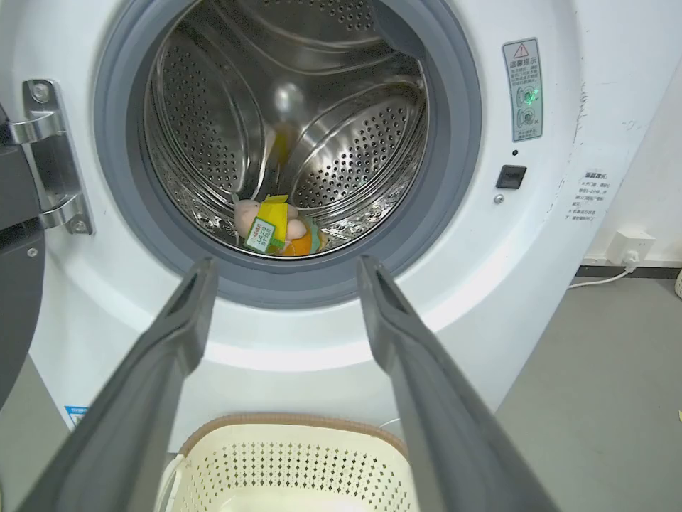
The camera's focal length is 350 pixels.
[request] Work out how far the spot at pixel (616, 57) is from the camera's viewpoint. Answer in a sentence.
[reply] Judging by eye, the spot at pixel (616, 57) is 274 mm from the camera.
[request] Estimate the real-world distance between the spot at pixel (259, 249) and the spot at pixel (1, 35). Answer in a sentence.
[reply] The distance from the spot at pixel (259, 249) to the spot at pixel (1, 35) is 353 mm.
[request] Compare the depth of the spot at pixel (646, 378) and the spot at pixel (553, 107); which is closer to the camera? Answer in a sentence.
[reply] Weighing the spot at pixel (646, 378) against the spot at pixel (553, 107) for camera distance, the nearer is the spot at pixel (553, 107).
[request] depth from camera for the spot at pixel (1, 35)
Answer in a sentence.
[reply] The depth of the spot at pixel (1, 35) is 214 mm.
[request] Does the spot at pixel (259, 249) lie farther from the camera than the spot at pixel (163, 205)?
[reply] Yes.
